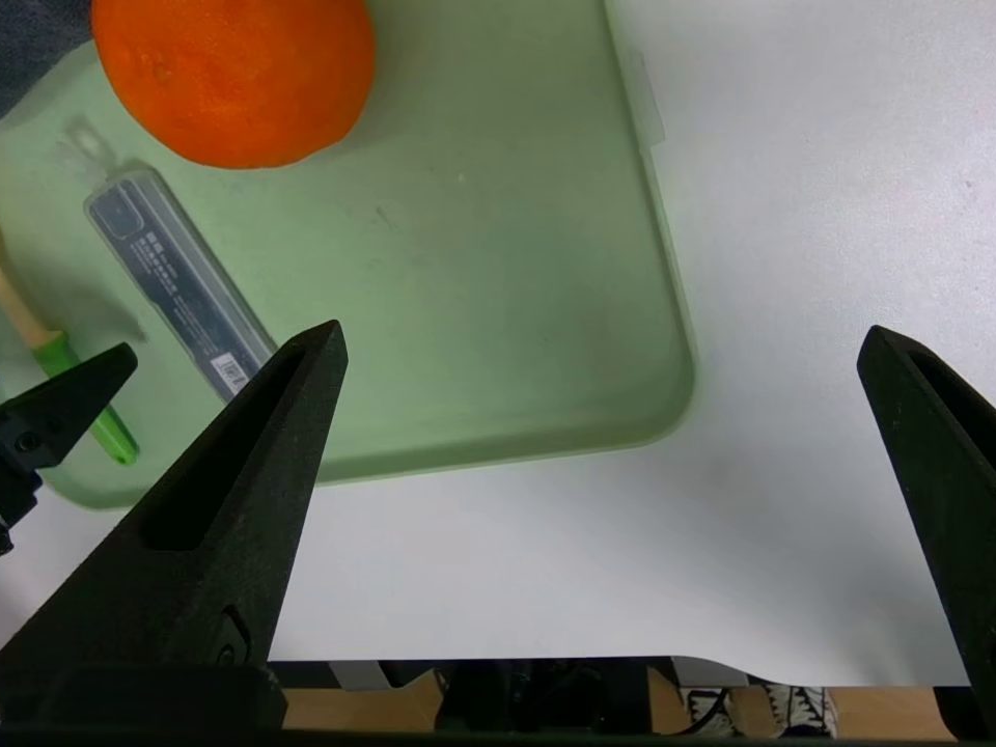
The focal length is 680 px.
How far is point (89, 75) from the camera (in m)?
0.266
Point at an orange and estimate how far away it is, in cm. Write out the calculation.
Location: (239, 74)
Endpoints: (111, 84), (370, 84)
Span in the image = 370 − 111 = 259 px
Physical span ≈ 7.1 cm
Depth = focal length × physical span ÷ span in the image = 680 × 7.1 ÷ 259 = 18.6 cm
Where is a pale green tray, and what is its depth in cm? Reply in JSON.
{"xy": [460, 231], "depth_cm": 26.0}
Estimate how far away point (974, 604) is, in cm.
8.3
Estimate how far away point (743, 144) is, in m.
0.223
